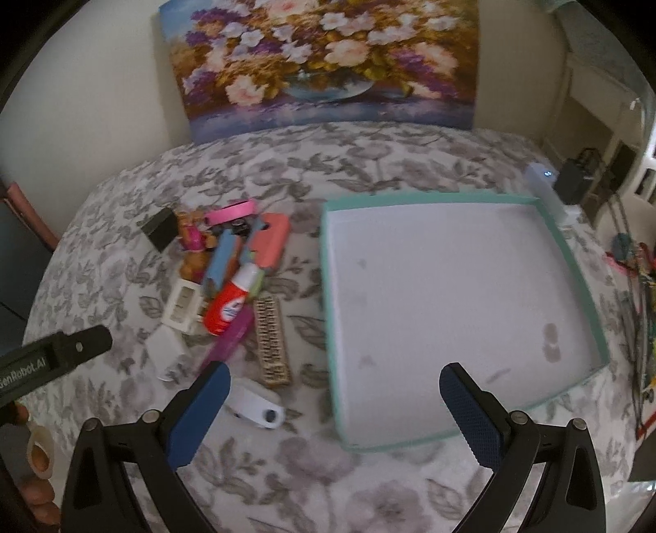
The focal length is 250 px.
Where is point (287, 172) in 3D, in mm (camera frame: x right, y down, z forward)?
(-64, -167, 331)

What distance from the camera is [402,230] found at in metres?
0.258

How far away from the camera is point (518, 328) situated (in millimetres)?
194

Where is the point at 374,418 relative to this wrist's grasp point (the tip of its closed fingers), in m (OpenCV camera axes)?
(0.032, 0.065, 0.049)

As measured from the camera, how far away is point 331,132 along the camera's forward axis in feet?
1.258

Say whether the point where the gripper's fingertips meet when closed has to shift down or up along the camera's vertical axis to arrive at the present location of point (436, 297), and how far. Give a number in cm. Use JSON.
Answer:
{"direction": "up", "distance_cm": 2.8}

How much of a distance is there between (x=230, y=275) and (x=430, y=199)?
0.225m

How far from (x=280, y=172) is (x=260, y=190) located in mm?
44

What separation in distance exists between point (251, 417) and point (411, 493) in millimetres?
139

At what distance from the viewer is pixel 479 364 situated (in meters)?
0.186

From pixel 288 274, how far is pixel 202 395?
0.591 ft

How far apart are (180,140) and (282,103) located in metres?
0.328

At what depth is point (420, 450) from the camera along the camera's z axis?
161 mm

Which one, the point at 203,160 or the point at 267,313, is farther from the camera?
the point at 203,160

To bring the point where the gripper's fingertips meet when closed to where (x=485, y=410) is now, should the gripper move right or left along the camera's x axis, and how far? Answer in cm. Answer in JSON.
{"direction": "right", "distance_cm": 5.0}

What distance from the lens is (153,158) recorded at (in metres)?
0.468

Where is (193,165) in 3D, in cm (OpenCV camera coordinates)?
(-27.2, -24.1, 39.5)

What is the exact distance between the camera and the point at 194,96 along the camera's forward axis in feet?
1.138

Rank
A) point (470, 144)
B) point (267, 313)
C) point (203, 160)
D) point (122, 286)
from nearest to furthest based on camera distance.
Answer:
1. point (267, 313)
2. point (122, 286)
3. point (470, 144)
4. point (203, 160)

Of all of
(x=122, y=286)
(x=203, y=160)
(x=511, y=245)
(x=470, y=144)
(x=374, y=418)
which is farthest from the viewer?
(x=203, y=160)

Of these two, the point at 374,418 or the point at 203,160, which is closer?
the point at 374,418

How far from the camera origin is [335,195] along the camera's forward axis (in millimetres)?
297

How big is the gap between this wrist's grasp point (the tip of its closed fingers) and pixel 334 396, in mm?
52

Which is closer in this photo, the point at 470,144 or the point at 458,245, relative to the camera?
the point at 458,245

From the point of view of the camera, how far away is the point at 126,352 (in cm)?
22.3

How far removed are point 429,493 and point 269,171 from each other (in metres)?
0.426

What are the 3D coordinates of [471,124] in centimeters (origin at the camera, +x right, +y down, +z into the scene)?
(27.2, -32.3, 36.0)
